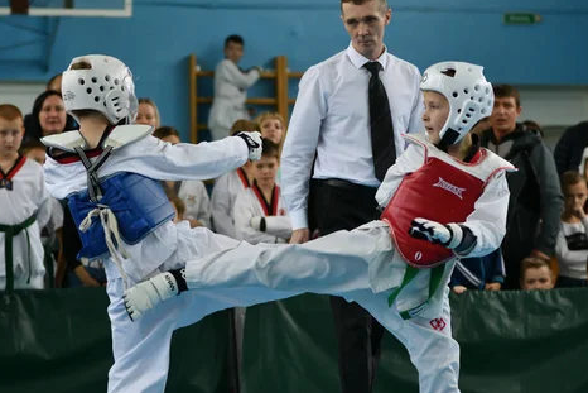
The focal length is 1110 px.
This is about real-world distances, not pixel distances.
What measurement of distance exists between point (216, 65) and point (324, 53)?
4.84 feet

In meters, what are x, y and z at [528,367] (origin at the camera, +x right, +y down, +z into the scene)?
(1.58, 1.15, 7.49)

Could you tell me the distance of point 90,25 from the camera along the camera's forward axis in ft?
46.5

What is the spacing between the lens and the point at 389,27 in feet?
48.9

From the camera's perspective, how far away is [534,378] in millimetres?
7470

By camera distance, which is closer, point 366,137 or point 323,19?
point 366,137

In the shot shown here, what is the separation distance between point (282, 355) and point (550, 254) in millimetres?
2088

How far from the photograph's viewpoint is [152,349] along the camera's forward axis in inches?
183

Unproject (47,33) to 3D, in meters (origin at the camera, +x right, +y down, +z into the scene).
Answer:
(-3.08, -2.03, 13.84)

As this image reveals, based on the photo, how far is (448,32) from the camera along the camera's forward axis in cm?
1525

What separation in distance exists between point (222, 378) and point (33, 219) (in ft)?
5.54

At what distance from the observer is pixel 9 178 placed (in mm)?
7510

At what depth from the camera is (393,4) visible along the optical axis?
589 inches

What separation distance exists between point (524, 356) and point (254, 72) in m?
7.50

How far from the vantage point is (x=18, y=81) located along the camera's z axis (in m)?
14.1

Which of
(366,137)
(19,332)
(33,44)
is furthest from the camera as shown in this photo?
(33,44)

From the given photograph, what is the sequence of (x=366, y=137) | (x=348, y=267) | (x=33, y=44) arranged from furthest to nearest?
1. (x=33, y=44)
2. (x=366, y=137)
3. (x=348, y=267)

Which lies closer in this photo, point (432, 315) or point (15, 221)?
point (432, 315)

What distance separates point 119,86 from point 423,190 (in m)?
1.35

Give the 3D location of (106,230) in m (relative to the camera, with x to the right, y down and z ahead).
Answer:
(-0.78, 0.14, 4.59)

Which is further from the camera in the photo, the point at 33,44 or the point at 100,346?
the point at 33,44

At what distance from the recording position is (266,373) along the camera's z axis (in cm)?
736

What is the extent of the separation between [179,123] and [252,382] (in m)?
7.65
